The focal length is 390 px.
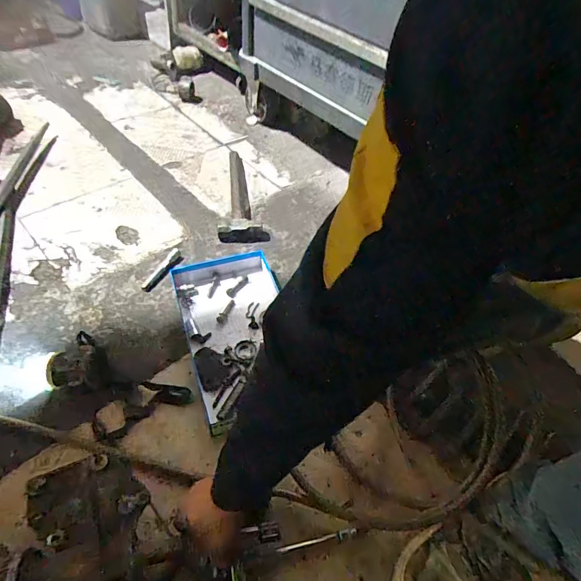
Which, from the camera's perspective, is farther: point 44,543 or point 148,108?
point 148,108

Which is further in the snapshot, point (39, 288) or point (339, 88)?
point (339, 88)

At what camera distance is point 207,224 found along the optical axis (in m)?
1.05

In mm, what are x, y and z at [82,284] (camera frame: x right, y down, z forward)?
(-468, -13, 883)

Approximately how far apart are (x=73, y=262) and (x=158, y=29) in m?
1.62

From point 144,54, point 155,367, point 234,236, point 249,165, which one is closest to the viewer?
point 155,367

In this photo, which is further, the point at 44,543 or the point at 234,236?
the point at 234,236

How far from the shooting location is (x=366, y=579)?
557 millimetres

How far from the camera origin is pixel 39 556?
492 millimetres

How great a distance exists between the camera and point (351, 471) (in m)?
0.61

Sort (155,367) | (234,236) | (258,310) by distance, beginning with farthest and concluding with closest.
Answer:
1. (234,236)
2. (258,310)
3. (155,367)

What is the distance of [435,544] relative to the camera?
549 mm

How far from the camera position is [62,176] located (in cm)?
115.0

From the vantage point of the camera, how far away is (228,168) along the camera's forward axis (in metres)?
1.23

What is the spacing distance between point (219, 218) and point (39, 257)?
442mm

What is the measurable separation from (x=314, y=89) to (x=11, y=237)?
2.932ft

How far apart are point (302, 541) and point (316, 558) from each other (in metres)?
0.03

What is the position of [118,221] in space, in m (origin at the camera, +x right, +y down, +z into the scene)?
(-0.445, -0.178, 1.013)

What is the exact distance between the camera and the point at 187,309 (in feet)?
2.71

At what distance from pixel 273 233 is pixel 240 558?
0.70 m

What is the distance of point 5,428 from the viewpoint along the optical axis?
0.65 metres

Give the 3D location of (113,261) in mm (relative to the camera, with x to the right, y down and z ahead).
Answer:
(-424, -70, 938)

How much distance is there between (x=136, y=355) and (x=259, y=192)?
0.63 metres
